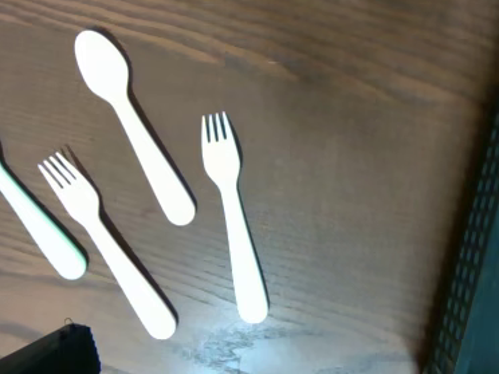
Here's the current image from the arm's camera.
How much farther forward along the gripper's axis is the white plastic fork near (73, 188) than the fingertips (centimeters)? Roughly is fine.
I'd say 23 centimeters.
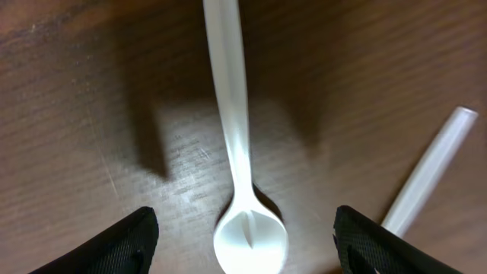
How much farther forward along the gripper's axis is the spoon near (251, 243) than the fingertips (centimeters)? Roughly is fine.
I'd say 2 centimeters.
